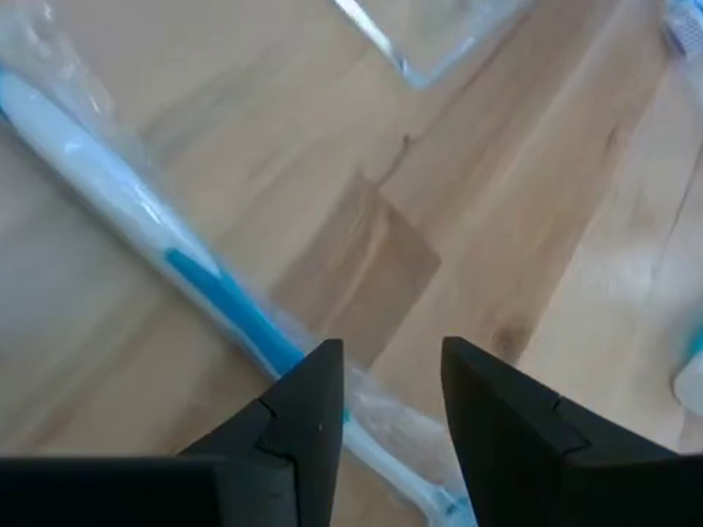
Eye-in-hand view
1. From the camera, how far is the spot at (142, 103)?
Close to 12.3 centimeters.
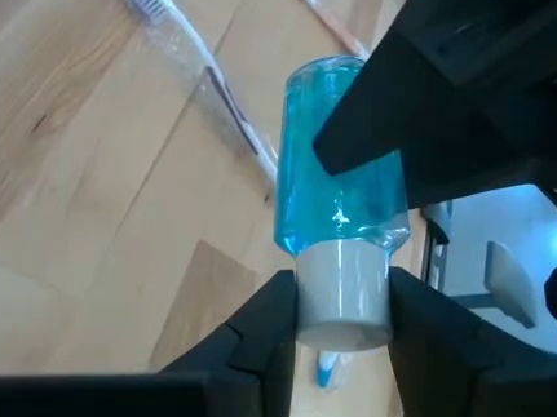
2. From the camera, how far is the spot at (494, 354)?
Close to 6.1 centimeters.
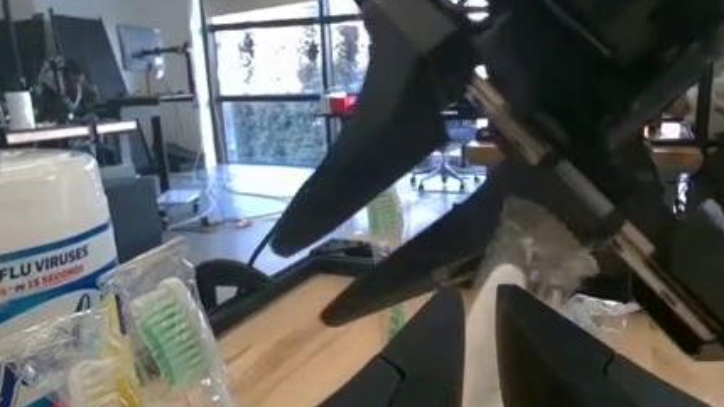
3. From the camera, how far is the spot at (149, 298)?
Close to 16.1 centimeters.
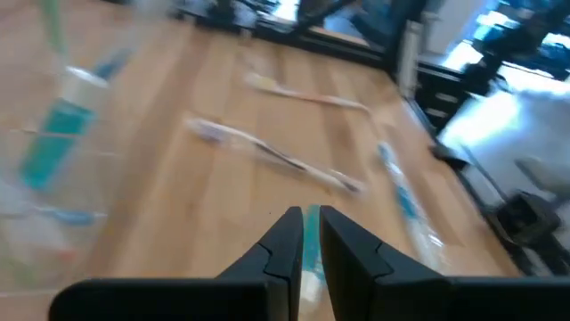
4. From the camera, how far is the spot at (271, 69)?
Close to 48.4 centimeters.
